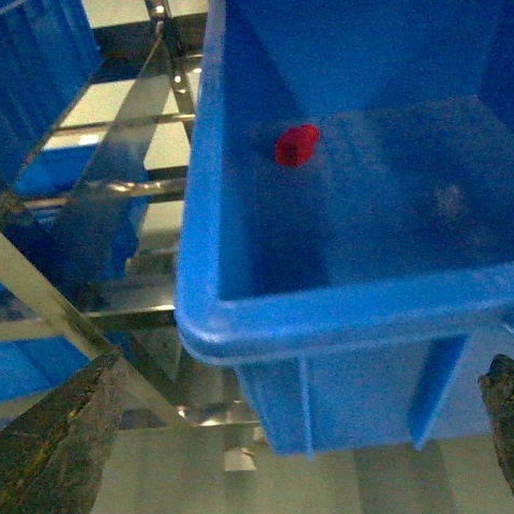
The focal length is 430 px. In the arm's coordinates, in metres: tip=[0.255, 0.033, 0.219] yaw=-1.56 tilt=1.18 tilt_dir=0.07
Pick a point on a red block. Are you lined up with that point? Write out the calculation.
Red block: at (297, 145)
Spot straight below the gripper: (330, 512)
Gap right in the image ≈ -0.014 m
Gap up in the image ≈ 0.380 m
Image right, in the arm's axes = (cos(yaw), sin(yaw)) = (cos(-1.56), sin(-1.56)) = (0.011, -1.000)
Image up, in the arm's axes = (-sin(yaw), cos(yaw)) = (1.000, 0.011)
Move = gap right * image right + gap up * image up = -0.014 * (0.011, -1.000) + 0.380 * (1.000, 0.011) = (0.380, 0.018) m
New position = tip + move = (0.255, 0.033) + (0.380, 0.018) = (0.635, 0.051) m
Length of the move = sqrt(0.380^2 + 0.018^2) = 0.380 m
Lined up (within 0.02 m)? 0.380 >= 0.02, so no
